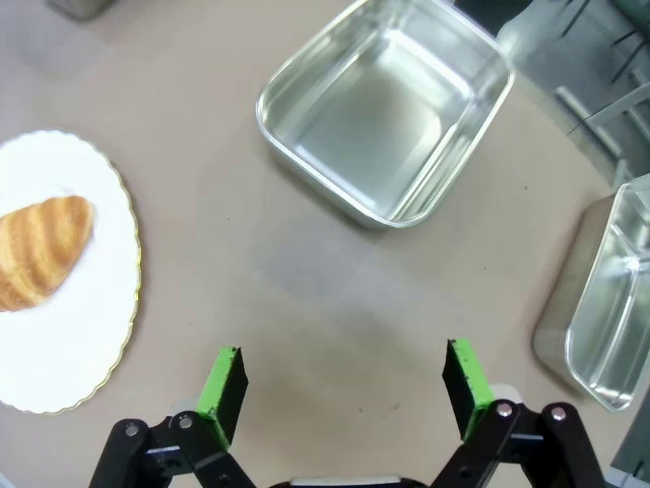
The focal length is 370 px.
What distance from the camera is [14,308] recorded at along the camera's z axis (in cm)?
19.7

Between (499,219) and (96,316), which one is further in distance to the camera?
(499,219)

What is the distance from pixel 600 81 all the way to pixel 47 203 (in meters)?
2.296

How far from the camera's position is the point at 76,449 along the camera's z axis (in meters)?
0.212

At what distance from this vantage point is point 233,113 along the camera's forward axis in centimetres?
25.9

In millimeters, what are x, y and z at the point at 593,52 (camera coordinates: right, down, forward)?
(1550, -1148, 1477)

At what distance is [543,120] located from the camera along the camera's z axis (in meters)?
0.296

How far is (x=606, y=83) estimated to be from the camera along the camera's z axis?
1.456 m

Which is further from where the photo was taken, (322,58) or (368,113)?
(368,113)

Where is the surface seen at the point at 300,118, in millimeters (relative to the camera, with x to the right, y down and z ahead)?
(-19, -99, 260)

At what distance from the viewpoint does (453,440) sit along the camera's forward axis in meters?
0.251

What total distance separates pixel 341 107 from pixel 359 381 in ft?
0.670

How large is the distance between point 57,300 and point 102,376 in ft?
0.219

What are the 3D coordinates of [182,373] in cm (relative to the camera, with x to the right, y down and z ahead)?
(-10.0, 8.5, 23.3)

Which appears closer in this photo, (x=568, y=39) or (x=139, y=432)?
(x=139, y=432)

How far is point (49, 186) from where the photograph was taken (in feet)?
0.737

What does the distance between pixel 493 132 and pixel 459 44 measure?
0.082m

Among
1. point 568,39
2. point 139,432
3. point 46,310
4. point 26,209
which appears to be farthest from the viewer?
point 568,39

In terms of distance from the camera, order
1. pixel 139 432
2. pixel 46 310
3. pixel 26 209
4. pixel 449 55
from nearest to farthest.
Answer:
1. pixel 139 432
2. pixel 26 209
3. pixel 46 310
4. pixel 449 55

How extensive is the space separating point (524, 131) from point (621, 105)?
1.514 m

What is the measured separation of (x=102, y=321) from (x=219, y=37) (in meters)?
0.244

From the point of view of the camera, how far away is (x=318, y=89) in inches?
10.33

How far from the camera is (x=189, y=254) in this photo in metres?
0.243
